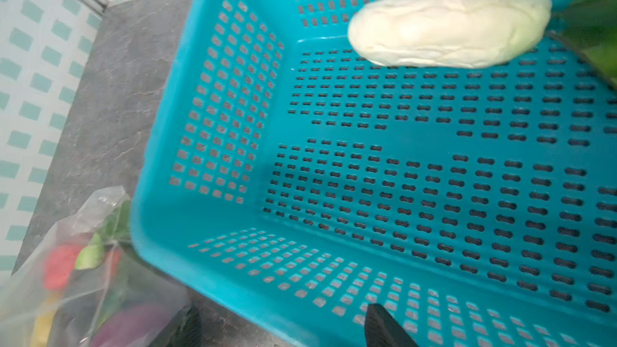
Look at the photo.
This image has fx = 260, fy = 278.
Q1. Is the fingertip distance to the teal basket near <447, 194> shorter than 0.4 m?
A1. yes

